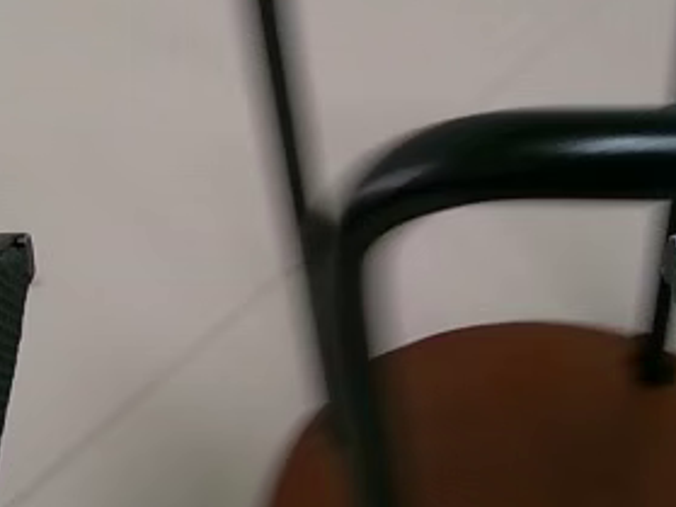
Depth order question: does point column 391, row 202 come after point column 260, row 277 going away from the camera? no
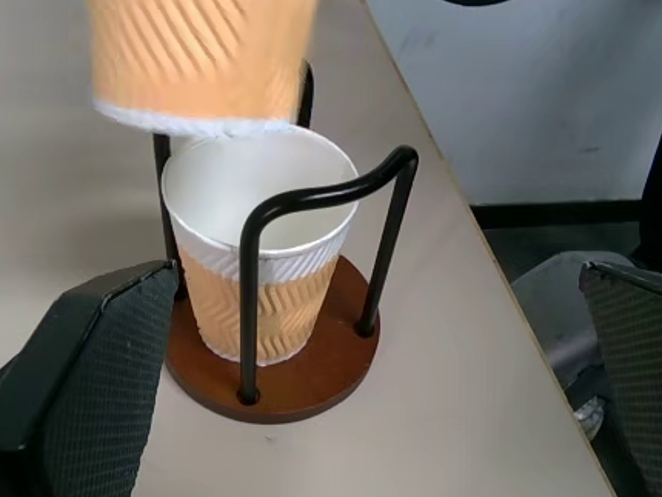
Depth order question: does point column 222, row 266 come after point column 185, row 128 going away from the camera? yes
